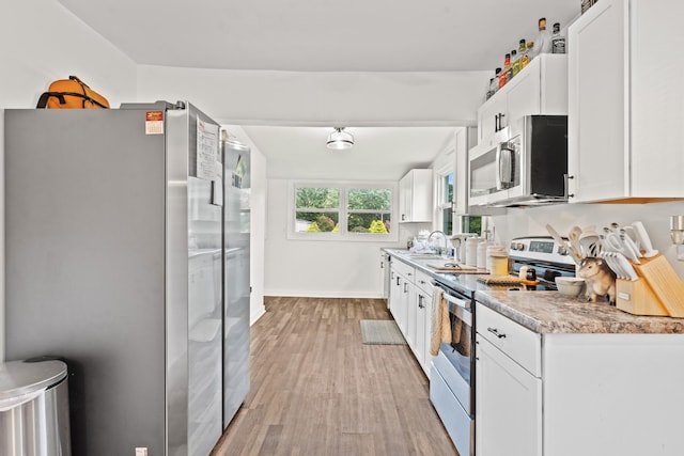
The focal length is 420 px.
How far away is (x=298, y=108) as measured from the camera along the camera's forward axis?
9.95ft

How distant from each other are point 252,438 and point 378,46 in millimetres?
2451

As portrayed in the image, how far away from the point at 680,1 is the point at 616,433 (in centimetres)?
145

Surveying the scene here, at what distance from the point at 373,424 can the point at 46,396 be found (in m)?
1.74

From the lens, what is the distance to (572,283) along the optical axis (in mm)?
1788

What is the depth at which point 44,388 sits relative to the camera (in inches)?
58.9

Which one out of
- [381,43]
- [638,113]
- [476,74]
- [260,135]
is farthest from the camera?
[260,135]

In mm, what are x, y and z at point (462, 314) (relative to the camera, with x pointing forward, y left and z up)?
(2137, -618, -445)

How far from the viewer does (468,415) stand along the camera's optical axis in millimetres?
2018

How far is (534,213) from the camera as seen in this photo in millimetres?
2691

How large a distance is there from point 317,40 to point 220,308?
1.68 meters

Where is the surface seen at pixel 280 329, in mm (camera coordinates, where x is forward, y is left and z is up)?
(4840, 715, -1182)

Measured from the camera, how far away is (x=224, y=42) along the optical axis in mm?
2551

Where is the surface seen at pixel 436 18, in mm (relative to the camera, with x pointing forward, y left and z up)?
(2254, -513, 1136)

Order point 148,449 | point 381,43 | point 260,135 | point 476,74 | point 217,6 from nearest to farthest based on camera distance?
point 148,449, point 217,6, point 381,43, point 476,74, point 260,135

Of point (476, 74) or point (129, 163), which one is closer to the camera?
point (129, 163)

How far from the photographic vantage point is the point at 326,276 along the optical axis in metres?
7.16

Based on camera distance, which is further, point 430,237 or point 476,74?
point 430,237

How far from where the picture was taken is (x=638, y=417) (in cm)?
134

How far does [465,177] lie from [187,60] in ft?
7.15

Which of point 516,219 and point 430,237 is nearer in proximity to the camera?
point 516,219

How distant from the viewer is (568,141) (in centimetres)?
198

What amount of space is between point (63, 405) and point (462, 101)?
2.90 m
